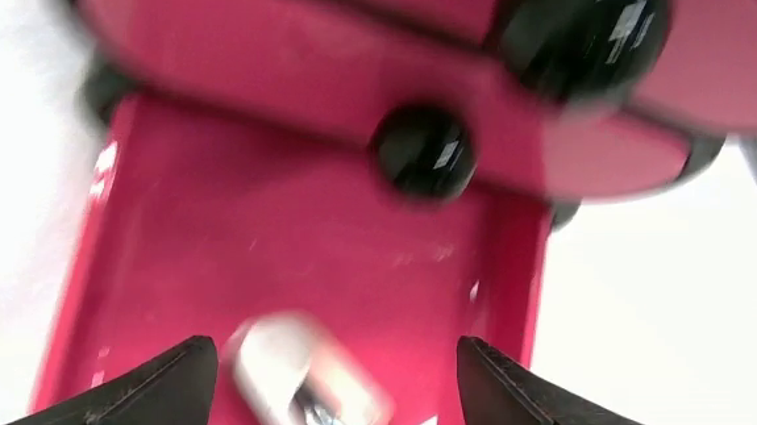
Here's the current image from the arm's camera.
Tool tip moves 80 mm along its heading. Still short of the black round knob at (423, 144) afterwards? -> nope
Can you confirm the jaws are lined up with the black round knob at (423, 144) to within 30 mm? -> nope
